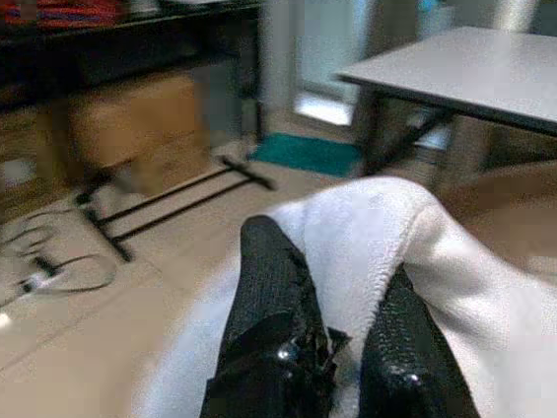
<question>What is the distance between the camera and the spot at x=104, y=277 in inches? Just the number.</question>
<answer>49</answer>
<question>How much extra distance from the camera does the spot at x=457, y=102 have compared with the spot at x=468, y=322 in inches? Just the number.</question>
<answer>19</answer>
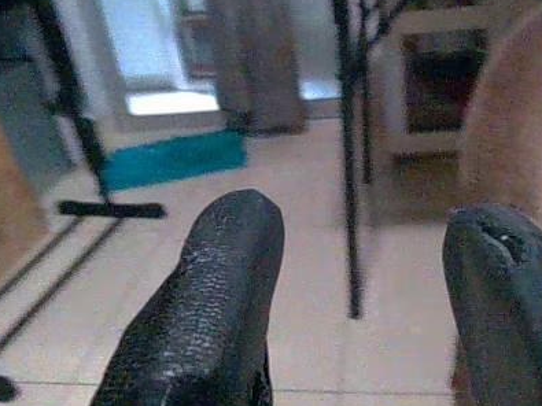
<question>What is the distance between the camera and the spot at x=213, y=248 in inches? Just the number.</question>
<answer>3</answer>
<question>How much extra distance from the camera does the spot at x=356, y=292 have compared with the spot at x=205, y=248 in inches? Just the number.</question>
<answer>41</answer>
